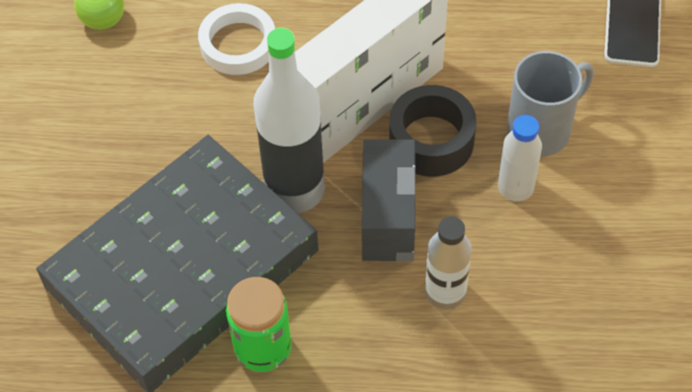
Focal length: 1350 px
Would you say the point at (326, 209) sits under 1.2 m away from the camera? no
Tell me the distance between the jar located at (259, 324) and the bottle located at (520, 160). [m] 0.38
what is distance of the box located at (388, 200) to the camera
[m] 1.60
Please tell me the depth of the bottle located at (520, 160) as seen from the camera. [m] 1.61
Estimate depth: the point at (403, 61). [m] 1.71
